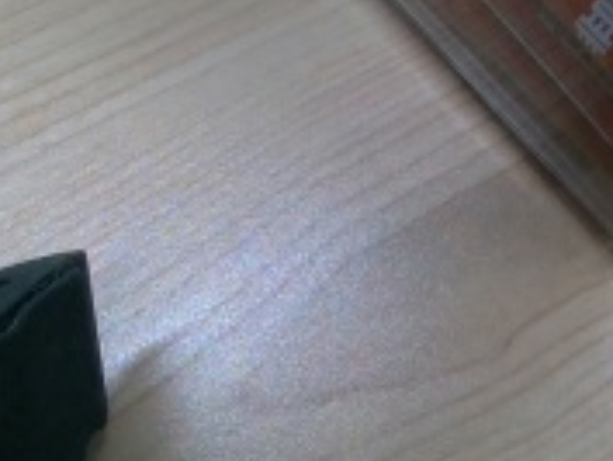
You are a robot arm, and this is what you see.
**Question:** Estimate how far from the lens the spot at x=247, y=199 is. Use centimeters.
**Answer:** That's 14.4 cm.

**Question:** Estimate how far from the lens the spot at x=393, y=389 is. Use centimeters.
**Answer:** That's 13.2 cm.

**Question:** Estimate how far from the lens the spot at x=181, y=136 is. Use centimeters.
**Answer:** That's 14.9 cm.

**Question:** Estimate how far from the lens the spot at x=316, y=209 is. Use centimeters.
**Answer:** That's 14.3 cm.

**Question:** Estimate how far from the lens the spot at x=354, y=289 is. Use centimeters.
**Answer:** That's 13.8 cm.

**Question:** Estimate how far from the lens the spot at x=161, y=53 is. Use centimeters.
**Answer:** That's 15.5 cm.

